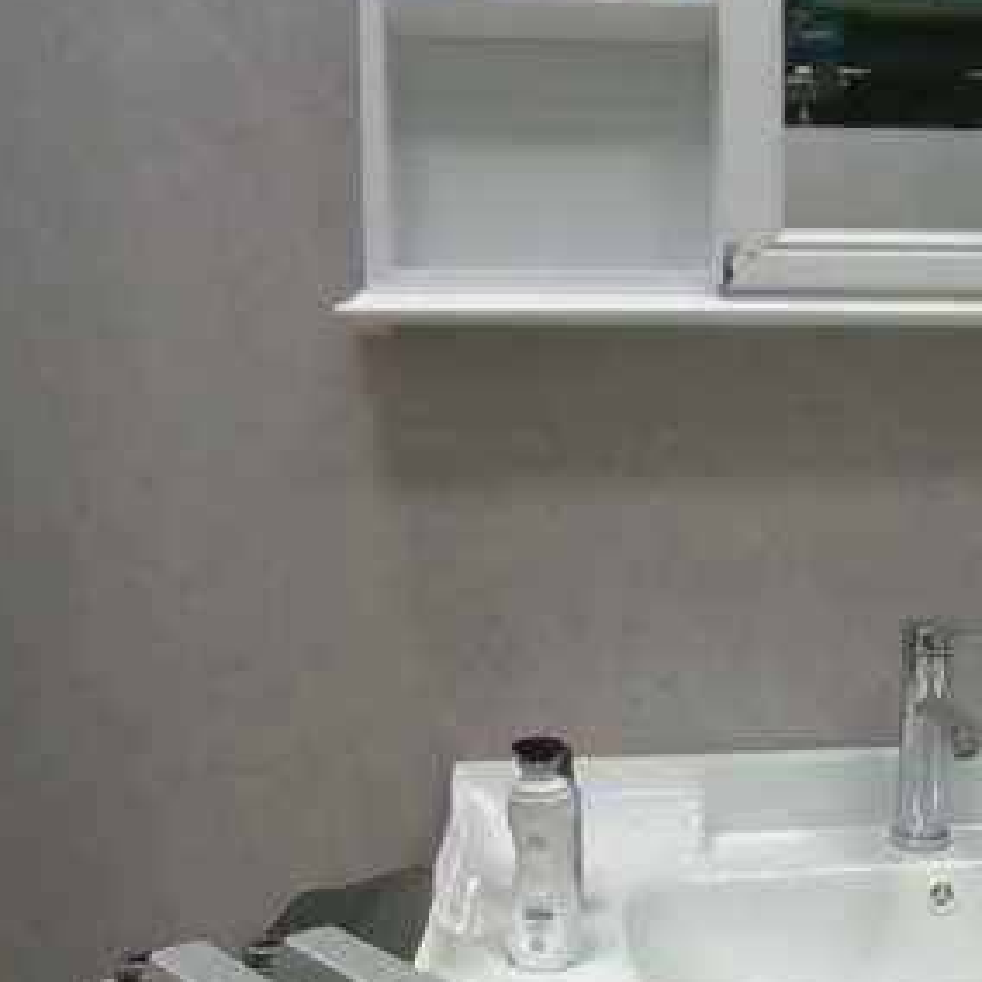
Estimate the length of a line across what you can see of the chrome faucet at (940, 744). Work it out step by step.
Real span ≈ 19.4 cm
Edges: (934, 850), (947, 626)
Span in pixels = sqrt((947 - 934)^2 + (850 - 626)^2) = 224 px
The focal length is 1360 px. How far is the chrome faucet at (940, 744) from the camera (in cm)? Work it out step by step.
Distance from the camera = focal length * real span / span in pixels = 1360 * 19.4 / 224 = 117.8 cm
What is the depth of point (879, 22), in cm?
109.6
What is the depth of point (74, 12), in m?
1.11
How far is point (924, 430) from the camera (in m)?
1.21
